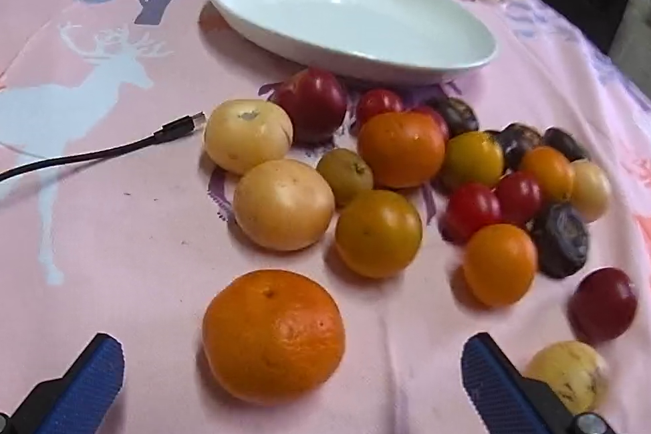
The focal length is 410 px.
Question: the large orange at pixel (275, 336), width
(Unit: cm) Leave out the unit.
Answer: 4.5

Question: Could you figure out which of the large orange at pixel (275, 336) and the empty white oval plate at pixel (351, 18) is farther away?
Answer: empty white oval plate

